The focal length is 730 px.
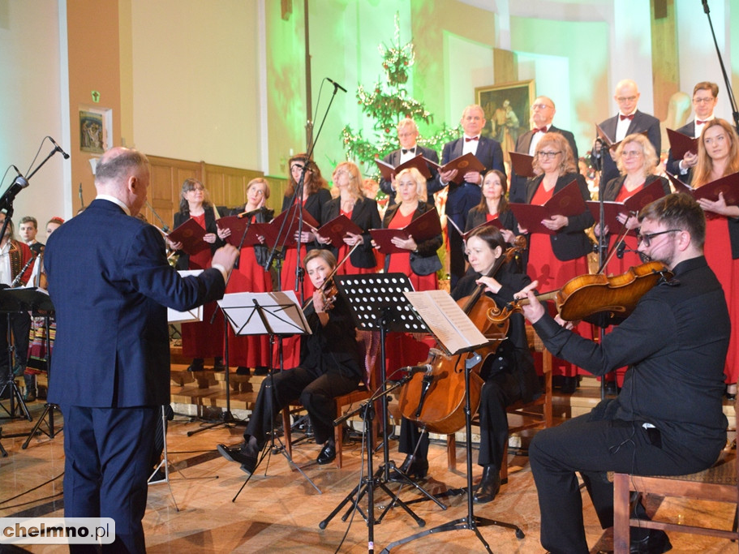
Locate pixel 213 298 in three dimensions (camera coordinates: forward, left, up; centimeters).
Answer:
(277, 60, -8)

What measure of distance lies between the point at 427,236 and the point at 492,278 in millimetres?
1417

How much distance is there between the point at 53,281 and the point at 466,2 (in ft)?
39.0

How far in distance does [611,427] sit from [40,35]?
1000cm

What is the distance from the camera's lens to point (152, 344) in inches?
108

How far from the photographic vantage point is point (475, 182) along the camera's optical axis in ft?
19.9

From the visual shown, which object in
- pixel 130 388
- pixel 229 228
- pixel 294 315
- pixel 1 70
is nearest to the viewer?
pixel 130 388

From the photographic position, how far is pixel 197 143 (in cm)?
1254

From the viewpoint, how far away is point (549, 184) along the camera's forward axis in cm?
543

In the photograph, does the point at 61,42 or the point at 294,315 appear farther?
the point at 61,42

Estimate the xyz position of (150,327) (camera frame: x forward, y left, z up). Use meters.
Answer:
(2.75, 0.83, -0.19)

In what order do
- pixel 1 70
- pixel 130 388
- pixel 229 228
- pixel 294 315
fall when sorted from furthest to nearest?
pixel 1 70 → pixel 229 228 → pixel 294 315 → pixel 130 388

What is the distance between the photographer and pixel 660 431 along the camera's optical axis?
268 centimetres

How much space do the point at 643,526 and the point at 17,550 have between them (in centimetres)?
274

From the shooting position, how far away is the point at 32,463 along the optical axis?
201 inches

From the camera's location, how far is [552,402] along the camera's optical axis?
4998 mm

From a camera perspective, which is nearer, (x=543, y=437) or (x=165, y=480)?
(x=543, y=437)

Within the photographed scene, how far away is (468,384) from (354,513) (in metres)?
1.06

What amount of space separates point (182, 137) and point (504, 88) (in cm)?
558

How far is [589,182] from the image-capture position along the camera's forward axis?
29.4 feet

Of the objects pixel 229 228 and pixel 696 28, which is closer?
pixel 229 228

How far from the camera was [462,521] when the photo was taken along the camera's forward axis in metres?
3.22

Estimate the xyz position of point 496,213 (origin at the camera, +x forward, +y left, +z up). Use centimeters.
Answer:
(566, -99, 49)
